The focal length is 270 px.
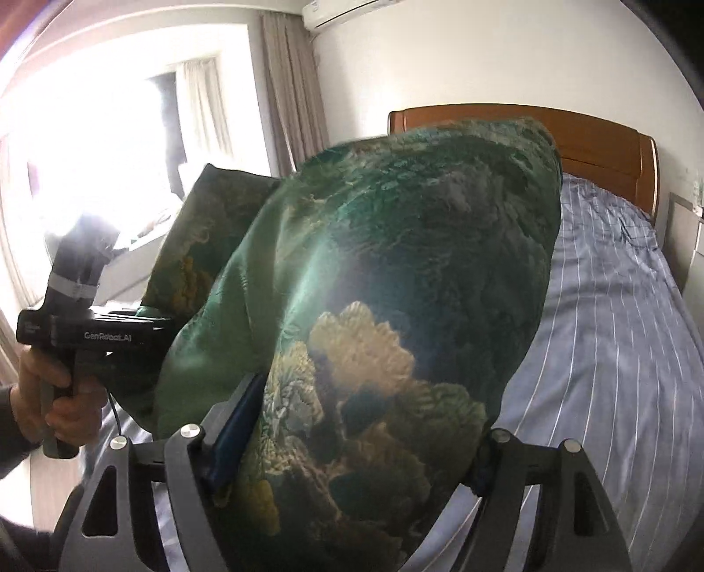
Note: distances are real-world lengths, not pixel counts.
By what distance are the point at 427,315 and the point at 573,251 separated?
3.079ft

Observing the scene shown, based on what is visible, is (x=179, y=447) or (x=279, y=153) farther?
(x=279, y=153)

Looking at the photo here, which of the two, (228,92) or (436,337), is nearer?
(436,337)

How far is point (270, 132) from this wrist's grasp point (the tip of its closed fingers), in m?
2.38

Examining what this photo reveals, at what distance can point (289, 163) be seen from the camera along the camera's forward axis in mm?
2022

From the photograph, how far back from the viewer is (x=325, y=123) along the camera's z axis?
2076 millimetres

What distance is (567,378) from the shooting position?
29.1 cm

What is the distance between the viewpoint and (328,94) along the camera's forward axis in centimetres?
189.6

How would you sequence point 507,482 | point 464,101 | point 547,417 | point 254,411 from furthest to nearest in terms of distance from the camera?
point 464,101 > point 547,417 > point 254,411 > point 507,482

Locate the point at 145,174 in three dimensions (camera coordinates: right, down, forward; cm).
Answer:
(-194.4, -126.5, 186.0)

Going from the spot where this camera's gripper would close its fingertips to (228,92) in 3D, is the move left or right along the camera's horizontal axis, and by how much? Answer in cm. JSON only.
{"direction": "left", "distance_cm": 116.4}

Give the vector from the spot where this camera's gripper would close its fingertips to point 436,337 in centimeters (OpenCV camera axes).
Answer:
(2.4, -2.7, -5.8)

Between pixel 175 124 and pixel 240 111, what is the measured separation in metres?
0.75

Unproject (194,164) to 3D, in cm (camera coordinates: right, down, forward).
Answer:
(-153.4, -141.9, 216.1)

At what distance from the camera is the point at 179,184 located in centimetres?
215.6

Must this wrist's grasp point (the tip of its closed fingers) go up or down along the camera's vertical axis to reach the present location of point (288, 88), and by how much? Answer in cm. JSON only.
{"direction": "up", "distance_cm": 187.6}

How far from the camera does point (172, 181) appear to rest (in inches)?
82.56

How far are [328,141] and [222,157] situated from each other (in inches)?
44.26

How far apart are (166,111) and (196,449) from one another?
3106mm

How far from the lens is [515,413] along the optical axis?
10.17 inches

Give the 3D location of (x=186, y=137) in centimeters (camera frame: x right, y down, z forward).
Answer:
(-159.8, -167.4, 198.1)

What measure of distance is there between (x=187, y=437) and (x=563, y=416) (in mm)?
380

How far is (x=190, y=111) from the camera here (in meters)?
1.86

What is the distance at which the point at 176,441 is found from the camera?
72 millimetres

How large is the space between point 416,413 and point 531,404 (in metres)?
0.30

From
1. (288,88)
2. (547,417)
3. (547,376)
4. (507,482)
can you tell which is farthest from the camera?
(288,88)

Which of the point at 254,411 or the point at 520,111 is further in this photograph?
the point at 520,111
